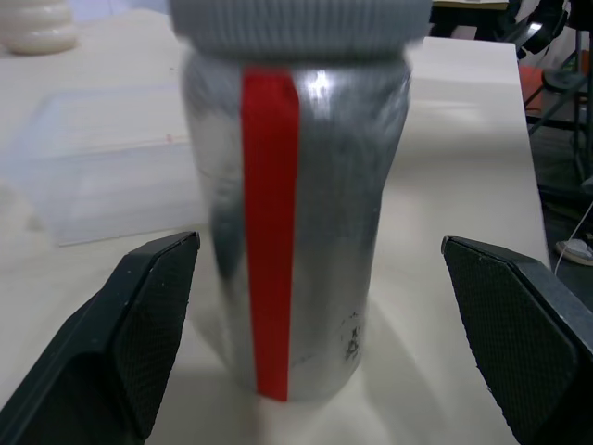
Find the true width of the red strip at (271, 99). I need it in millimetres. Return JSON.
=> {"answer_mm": 11}
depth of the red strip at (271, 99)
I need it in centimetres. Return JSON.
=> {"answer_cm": 6.6}
